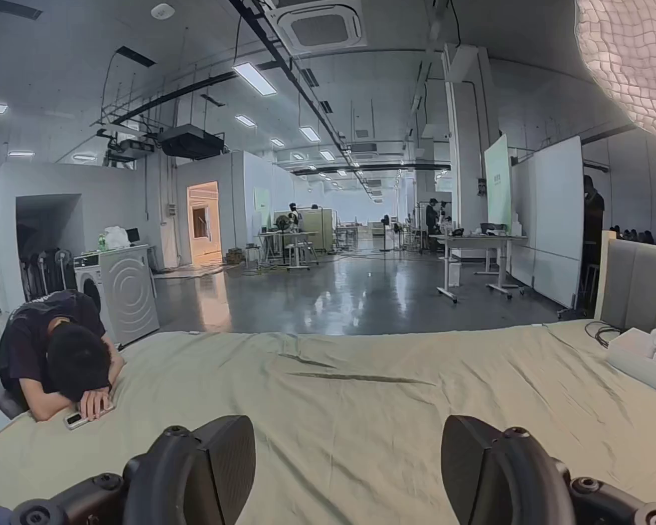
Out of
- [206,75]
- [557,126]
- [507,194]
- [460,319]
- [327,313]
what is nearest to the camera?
[460,319]

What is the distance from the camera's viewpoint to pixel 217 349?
925mm

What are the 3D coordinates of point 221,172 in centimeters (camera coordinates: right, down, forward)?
(-289.3, -246.9, 716.1)

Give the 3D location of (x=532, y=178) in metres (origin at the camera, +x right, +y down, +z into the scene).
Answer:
(2.637, -1.198, 3.002)

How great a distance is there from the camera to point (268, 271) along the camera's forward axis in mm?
5760

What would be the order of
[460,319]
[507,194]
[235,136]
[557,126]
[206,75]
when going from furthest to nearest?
[235,136] > [557,126] > [206,75] > [507,194] > [460,319]

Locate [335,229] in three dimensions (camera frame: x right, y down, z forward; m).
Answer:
(0.188, -0.831, 7.112)

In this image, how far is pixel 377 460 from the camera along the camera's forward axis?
392 millimetres

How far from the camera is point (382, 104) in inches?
276.15

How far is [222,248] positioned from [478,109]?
710.7 centimetres

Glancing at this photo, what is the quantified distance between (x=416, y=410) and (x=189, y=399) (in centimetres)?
54.8

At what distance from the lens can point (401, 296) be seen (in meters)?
3.35

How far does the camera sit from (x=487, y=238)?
2.99 metres

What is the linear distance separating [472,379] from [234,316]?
2832mm

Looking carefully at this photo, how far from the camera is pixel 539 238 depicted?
9.448 ft

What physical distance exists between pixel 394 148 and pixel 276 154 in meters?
3.35

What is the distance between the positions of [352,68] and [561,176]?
5.59 m

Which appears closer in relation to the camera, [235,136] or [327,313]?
[327,313]

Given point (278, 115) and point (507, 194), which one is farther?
point (278, 115)

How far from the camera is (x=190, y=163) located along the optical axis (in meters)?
7.24

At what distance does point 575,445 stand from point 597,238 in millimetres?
4060

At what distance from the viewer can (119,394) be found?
602mm

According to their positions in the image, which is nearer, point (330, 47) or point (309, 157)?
point (330, 47)
